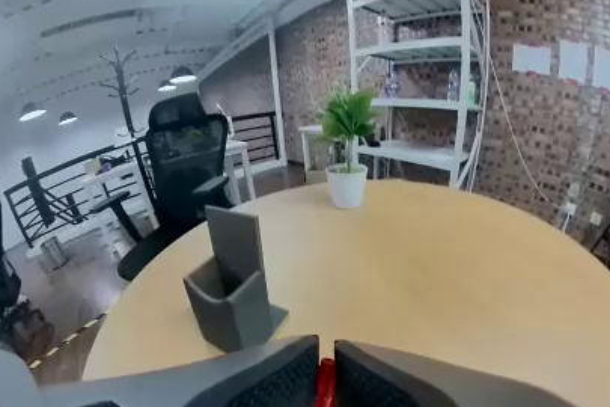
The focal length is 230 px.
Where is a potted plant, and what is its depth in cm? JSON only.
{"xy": [347, 116], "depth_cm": 46.9}
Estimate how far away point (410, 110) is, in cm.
202.2
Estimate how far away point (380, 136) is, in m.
2.35
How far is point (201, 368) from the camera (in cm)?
7.3
